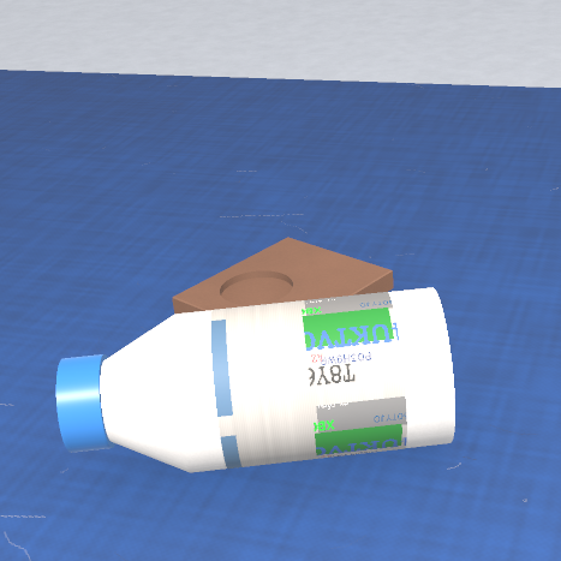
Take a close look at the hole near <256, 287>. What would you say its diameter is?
~3 centimeters
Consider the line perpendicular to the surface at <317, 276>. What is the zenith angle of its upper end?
~0°
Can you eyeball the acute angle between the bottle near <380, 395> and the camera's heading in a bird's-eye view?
~90°
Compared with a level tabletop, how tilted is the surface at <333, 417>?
~86°
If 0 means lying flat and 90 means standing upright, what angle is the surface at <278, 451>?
~66°
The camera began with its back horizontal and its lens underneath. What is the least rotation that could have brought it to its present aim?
~63°
